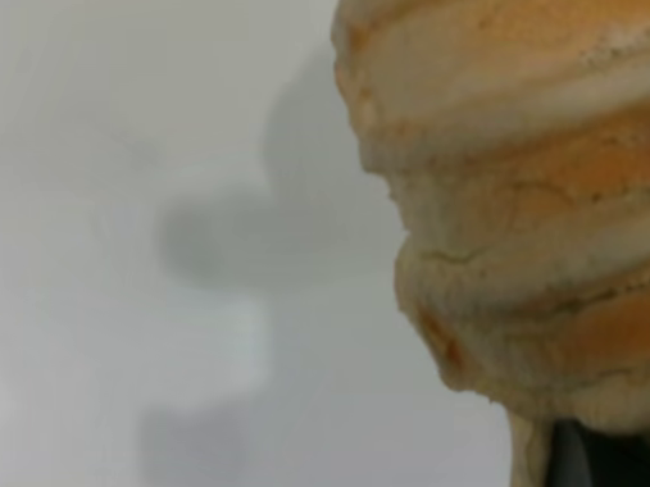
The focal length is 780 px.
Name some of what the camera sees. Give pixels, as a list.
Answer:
- bread [562, 177]

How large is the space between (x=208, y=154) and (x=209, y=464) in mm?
104

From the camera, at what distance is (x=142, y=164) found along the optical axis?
26.2cm

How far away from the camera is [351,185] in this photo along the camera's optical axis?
26.6 cm

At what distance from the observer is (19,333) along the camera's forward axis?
0.851 ft

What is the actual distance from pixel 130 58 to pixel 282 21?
0.168 ft

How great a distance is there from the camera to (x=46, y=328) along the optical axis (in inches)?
10.23

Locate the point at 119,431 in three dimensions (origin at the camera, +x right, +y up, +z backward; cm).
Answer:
(-6.8, -6.2, -26.0)

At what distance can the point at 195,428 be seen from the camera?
0.857ft

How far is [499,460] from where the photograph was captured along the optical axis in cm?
26.5

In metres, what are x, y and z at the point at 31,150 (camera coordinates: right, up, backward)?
(-0.095, 0.030, -0.260)

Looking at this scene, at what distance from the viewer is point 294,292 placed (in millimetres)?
264

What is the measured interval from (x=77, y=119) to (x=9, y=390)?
91 mm

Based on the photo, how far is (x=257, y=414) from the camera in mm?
262

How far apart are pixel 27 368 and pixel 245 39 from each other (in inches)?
5.11
